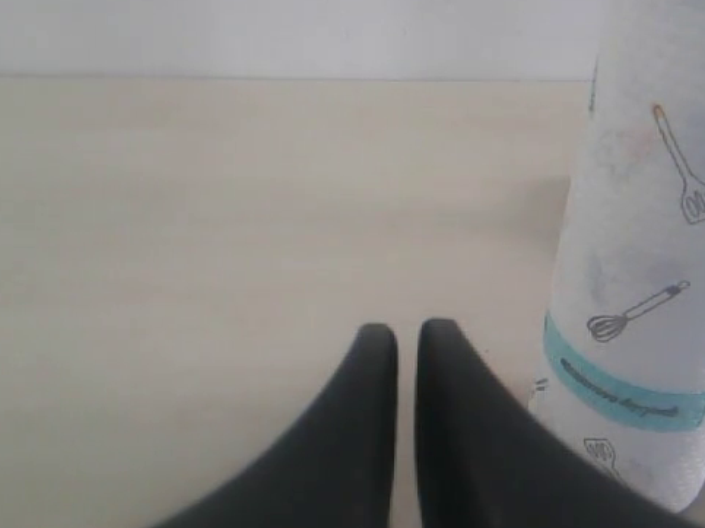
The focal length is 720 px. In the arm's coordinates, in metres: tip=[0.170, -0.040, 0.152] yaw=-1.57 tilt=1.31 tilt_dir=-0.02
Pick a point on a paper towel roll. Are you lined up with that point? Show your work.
Paper towel roll: at (702, 190)
Where the gripper would land if it went straight down: below the image
Offset right in the image ≈ 0.087 m
Offset up in the image ≈ 0.100 m
Image right, in the arm's axes = (cos(yaw), sin(yaw)) = (cos(-1.57), sin(-1.57)) = (0.001, -1.000)
Image up, in the arm's axes = (-sin(yaw), cos(yaw)) = (1.000, 0.001)
Move = offset right × image right + offset up × image up = 0.087 × (0.001, -1.000) + 0.100 × (1.000, 0.001) = (0.100, -0.087) m
Goal = tip + move = (0.170, -0.040) + (0.100, -0.087) = (0.270, -0.127) m
Length of the move = √(0.100² + (-0.087)²) = 0.133 m
Lined up (within 0.02 m)? 0.133 ≥ 0.02, so no
